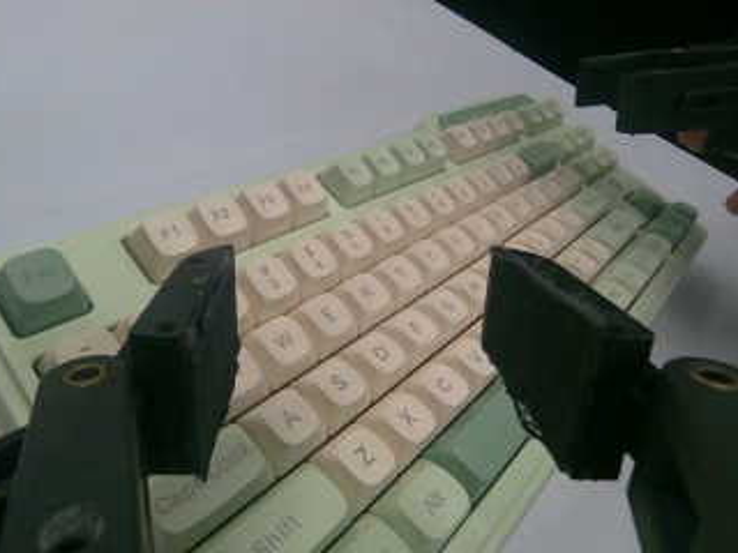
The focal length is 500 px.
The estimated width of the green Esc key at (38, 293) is 2 centimeters.
